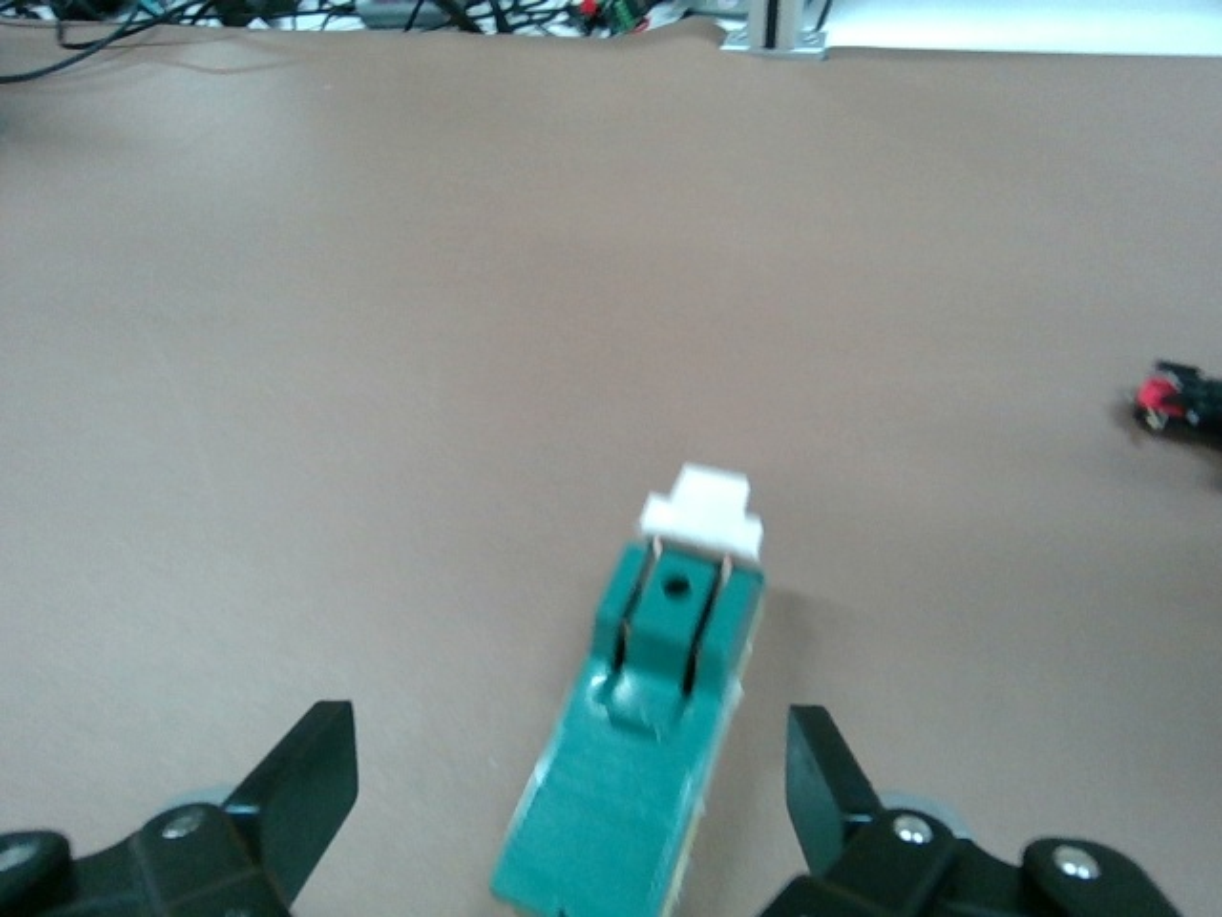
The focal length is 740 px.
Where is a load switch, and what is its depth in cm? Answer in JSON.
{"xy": [640, 755], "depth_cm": 20.5}
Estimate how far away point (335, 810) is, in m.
0.142
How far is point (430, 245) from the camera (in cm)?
44.3
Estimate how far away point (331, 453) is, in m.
0.336
